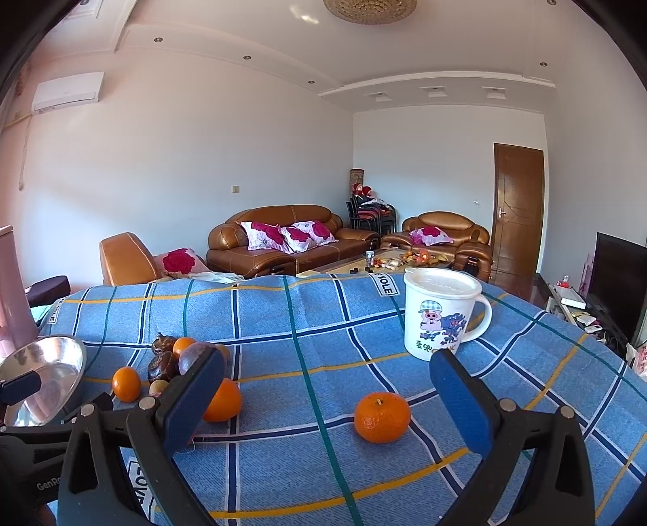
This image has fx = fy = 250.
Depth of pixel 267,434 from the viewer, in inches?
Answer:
7.0 in.
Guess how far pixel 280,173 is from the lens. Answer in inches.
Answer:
124.5 in.
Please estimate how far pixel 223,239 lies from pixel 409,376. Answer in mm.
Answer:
2463 mm.
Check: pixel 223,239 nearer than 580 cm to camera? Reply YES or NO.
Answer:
YES.
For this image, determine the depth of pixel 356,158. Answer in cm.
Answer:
438.4 cm.
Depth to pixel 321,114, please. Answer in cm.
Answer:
351.2 cm.
